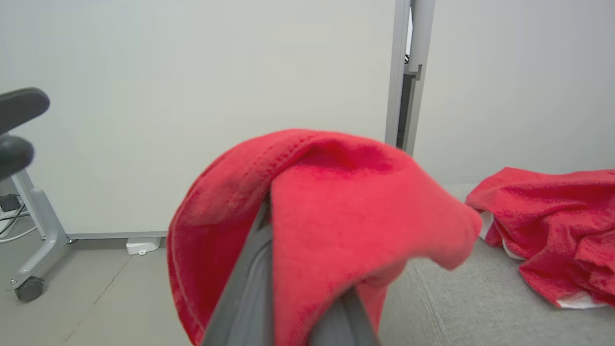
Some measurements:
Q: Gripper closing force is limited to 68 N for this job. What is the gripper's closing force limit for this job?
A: 68 N
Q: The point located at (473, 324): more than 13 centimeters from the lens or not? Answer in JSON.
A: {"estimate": true}
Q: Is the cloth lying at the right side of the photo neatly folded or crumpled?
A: Crumpled
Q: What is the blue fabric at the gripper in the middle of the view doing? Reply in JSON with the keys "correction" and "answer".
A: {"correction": "The fabric at the gripper is red, not blue.", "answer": "It is draped over the gripper."}
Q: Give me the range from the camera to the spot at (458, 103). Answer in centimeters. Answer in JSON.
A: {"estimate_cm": 66.4}
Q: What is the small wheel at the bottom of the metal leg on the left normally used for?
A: Rolling the stand around
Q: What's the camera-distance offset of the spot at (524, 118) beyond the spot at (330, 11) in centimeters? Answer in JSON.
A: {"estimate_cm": 10.9}
